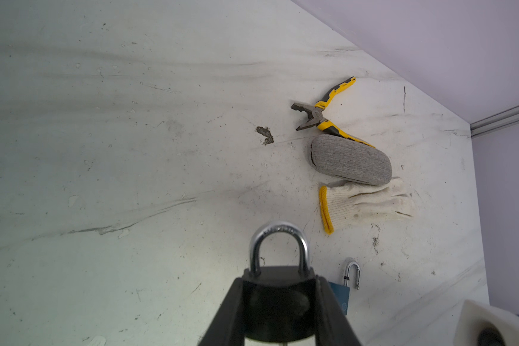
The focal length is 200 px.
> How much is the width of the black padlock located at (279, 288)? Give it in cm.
3.0 cm.
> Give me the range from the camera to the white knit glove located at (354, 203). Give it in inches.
13.0 in.
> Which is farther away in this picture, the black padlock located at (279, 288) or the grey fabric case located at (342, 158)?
The grey fabric case.
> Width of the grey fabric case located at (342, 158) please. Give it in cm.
6.1 cm.
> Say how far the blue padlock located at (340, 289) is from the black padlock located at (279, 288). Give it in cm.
24.7 cm.
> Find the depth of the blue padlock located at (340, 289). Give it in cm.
28.5 cm.
